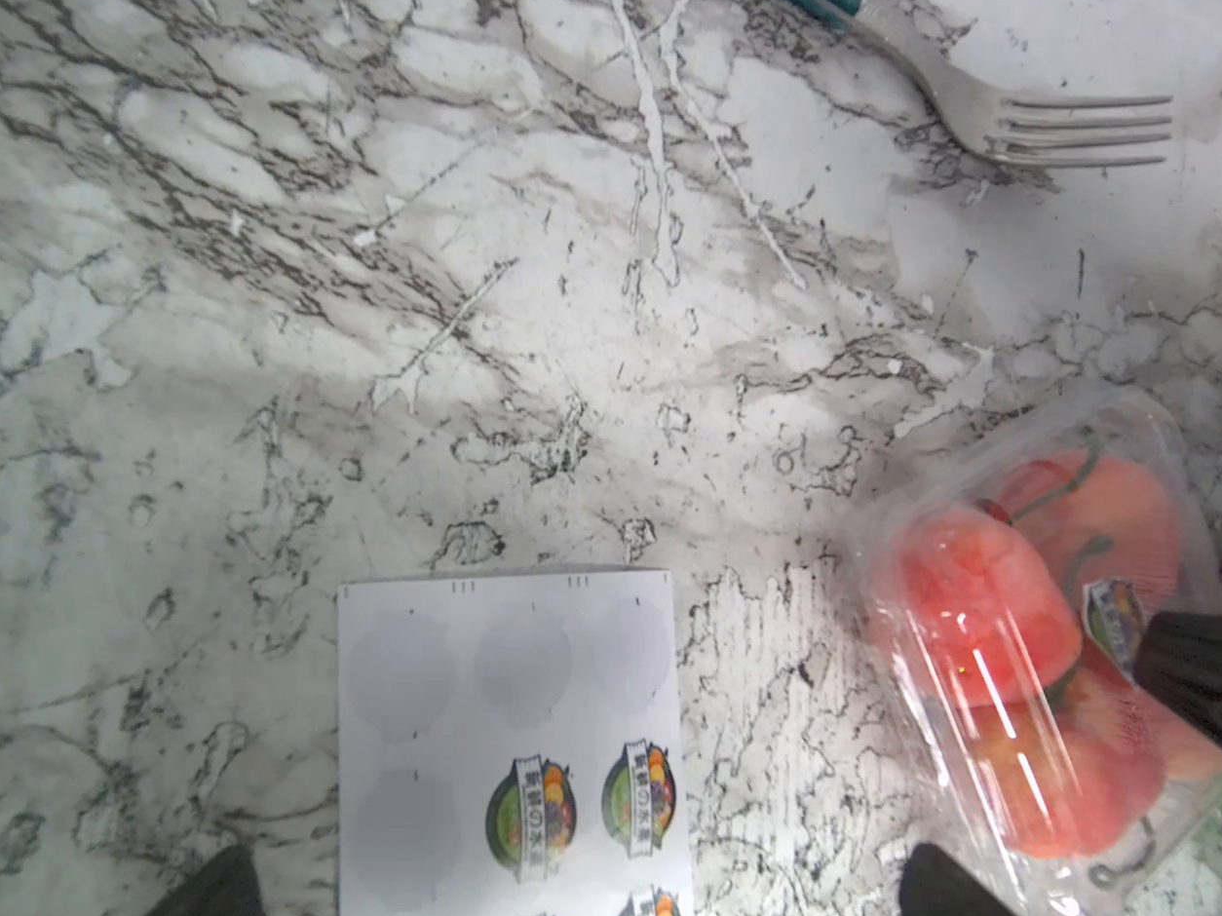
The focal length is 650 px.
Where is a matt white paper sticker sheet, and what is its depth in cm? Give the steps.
Position in the image: (515, 872)
Edges: (339, 836), (687, 825)
Span in the image = sqrt((687 - 339)^2 + (836 - 825)^2) = 348 px
Physical span: about 7.3 cm
Depth = focal length * physical span / span in the image = 650 * 7.3 / 348 = 13.6 cm
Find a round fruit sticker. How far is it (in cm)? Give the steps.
Position in the image: (535, 807)
Edges: (492, 797), (571, 839)
Span in the image = sqrt((571 - 492)^2 + (839 - 797)^2) = 89 px
Physical span: about 1.9 cm
Depth = focal length * physical span / span in the image = 650 * 1.9 / 89 = 13.9 cm
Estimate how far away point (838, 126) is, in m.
0.182
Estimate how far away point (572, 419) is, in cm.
14.7
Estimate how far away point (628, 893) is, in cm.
13.9
